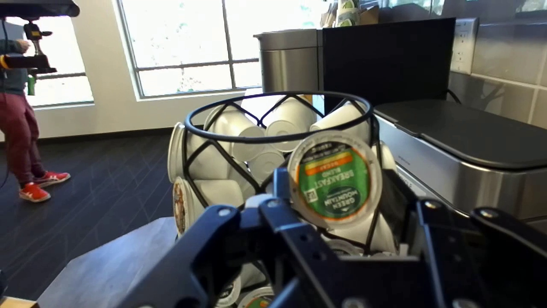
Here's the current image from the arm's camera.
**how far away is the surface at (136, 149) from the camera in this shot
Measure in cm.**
377.4 cm

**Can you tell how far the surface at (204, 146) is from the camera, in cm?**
23.1 cm

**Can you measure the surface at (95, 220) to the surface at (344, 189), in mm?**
2628 mm

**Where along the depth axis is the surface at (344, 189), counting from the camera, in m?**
0.159 m

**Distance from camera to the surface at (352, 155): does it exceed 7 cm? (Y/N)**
Y

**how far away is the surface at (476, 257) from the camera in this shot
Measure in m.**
0.114 m

